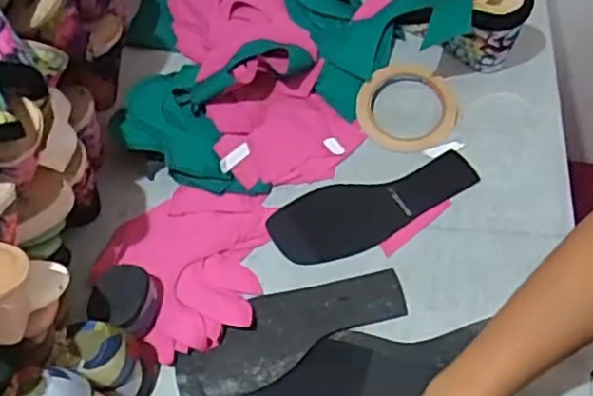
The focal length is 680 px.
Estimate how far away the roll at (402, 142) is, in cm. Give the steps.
Edges: (356, 109), (458, 109)
Actual size ~ 10.5 cm
Apparent size = 458 - 356 = 102 px
Distance from the camera = focal length * actual size / apparent size = 680 * 10.5 / 102 = 70.0 cm
